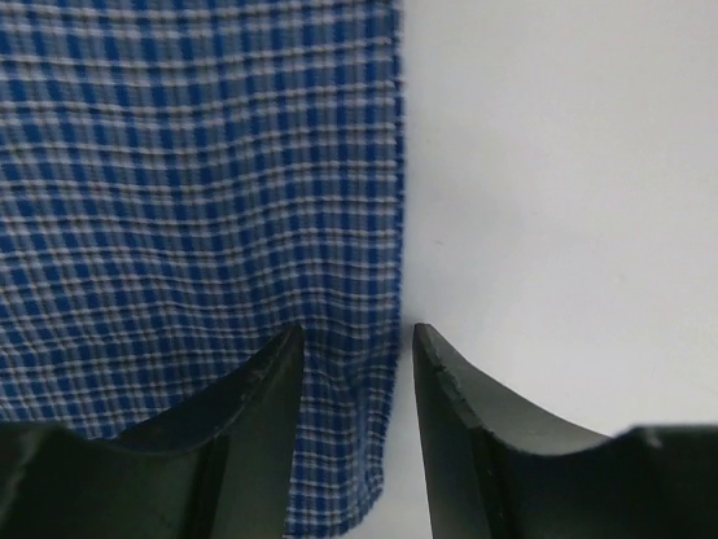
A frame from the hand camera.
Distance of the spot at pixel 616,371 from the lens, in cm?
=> 15.1 centimeters
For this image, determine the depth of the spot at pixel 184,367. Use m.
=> 0.155 meters
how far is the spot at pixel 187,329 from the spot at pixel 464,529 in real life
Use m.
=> 0.102 meters
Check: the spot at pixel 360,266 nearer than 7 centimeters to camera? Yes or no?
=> No
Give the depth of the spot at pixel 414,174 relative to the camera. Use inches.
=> 5.2 inches
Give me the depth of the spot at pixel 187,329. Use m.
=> 0.149 meters
